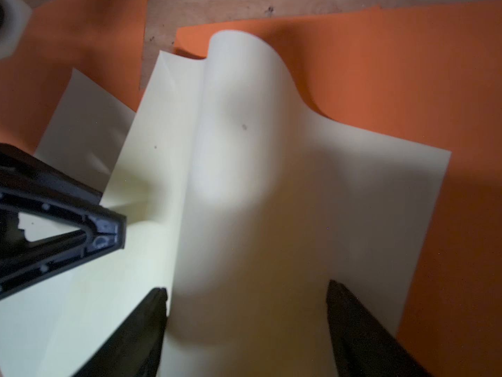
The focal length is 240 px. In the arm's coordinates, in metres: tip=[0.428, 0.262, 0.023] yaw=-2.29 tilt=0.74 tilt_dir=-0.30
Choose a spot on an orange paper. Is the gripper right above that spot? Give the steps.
Orange paper: pixel (455, 78)
Spot straight below the gripper: (242, 299)
Error right in the image ≈ 0.086 m
Error up in the image ≈ 0.082 m
Image right, in the arm's axes = (cos(yaw), sin(yaw)) = (cos(-2.29), sin(-2.29)) = (-0.659, -0.752)
Image up, in the arm's axes = (-sin(yaw), cos(yaw)) = (0.752, -0.659)
Move = error right × image right + error up × image up = 0.086 × (-0.659, -0.752) + 0.082 × (0.752, -0.659) = (0.005, -0.119) m
Goal = tip + move = (0.428, 0.262) + (0.005, -0.119) = (0.433, 0.143) m
Length of the move = √(0.005² + (-0.119)²) = 0.119 m
Lined up (within 0.02 m)? 0.119 ≥ 0.02, so no
